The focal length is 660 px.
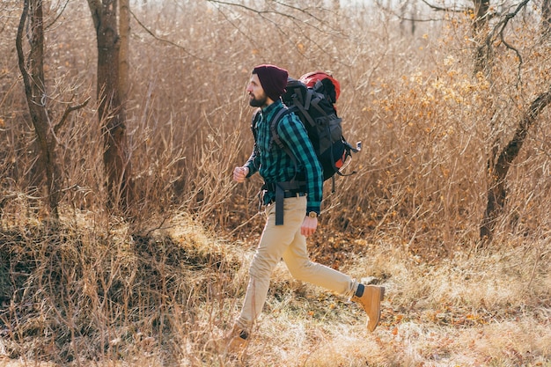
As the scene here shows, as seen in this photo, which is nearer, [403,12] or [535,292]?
[535,292]

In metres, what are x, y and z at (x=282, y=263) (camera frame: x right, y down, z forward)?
(0.06, 0.72, 5.96)

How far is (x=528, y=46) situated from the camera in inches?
240

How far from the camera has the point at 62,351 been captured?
4328 mm

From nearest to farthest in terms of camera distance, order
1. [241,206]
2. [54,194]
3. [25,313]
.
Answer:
[25,313]
[54,194]
[241,206]

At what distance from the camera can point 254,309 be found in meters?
3.62

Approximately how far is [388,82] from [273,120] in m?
4.34

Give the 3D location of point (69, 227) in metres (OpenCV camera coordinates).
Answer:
(-1.77, 0.38, 5.70)

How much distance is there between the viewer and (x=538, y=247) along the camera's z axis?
565 cm

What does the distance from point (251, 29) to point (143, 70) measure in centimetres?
168

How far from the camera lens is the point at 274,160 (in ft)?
12.9

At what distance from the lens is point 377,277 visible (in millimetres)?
5895

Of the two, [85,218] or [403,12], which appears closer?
[85,218]

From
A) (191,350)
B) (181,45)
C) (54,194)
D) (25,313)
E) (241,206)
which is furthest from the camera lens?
(181,45)

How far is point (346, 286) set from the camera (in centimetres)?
431

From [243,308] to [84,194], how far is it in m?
2.75

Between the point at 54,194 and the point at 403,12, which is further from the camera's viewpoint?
the point at 403,12

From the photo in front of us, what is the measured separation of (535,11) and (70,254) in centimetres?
467

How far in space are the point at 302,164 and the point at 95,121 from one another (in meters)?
4.74

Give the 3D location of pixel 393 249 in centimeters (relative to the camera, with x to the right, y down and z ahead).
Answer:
(112, 62, 622)

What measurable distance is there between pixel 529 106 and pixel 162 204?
11.6ft

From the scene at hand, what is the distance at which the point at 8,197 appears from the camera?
19.0ft

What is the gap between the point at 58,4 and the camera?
21.2ft
